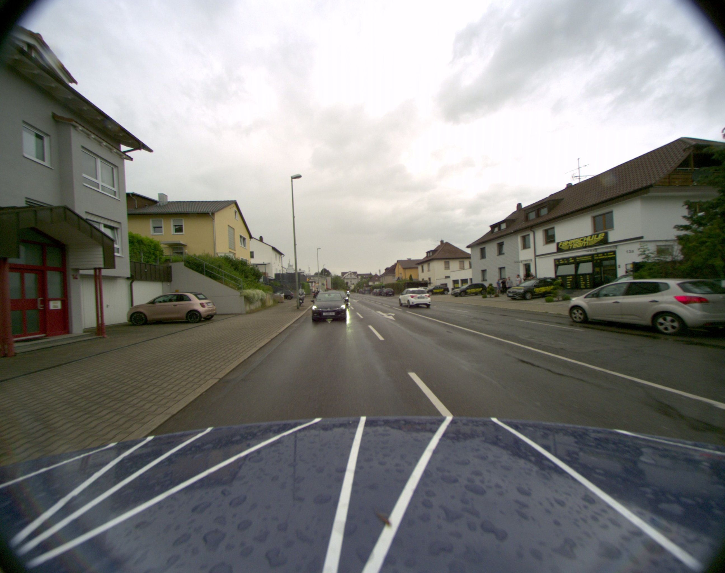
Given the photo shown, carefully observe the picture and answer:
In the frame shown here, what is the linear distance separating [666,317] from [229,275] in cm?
2148

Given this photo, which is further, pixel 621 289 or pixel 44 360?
pixel 621 289

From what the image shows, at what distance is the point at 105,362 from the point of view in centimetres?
611

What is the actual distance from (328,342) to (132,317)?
10.4m

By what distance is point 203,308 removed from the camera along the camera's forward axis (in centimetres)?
1236

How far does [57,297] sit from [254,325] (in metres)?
6.19

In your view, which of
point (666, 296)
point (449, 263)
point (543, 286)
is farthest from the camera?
point (449, 263)

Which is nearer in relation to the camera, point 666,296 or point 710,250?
point 666,296

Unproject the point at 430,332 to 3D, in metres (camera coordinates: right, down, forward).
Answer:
(2.36, 1.54, 9.08)

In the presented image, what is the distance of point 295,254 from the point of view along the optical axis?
63.7 feet

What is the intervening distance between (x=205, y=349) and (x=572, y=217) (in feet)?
84.3

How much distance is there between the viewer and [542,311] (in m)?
14.0

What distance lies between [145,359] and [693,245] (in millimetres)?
17705

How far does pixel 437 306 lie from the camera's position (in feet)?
64.6

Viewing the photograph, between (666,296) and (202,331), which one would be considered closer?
(666,296)

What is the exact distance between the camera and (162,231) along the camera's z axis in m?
25.8

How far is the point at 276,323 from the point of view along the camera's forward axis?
1239 cm

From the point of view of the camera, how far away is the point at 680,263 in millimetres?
9905

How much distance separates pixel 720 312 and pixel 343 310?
39.3ft

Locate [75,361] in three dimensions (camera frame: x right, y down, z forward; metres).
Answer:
(-7.16, 1.78, 6.32)

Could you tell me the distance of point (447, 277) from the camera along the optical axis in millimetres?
43801

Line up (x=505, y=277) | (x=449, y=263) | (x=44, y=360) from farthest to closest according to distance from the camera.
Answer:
(x=449, y=263) > (x=505, y=277) > (x=44, y=360)

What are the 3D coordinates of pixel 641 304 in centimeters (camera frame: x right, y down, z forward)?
(838, 47, 769)
